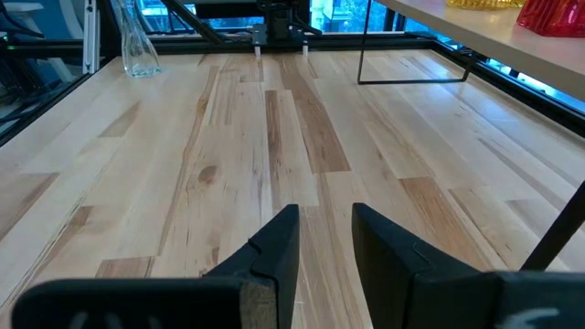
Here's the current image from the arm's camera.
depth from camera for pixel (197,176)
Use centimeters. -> 31.2 centimeters
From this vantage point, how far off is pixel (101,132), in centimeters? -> 38.4 centimeters
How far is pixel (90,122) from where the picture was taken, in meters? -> 0.404 meters
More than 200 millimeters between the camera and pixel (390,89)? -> yes
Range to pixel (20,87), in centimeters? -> 223.7 centimeters
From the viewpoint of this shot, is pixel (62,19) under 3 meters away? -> yes
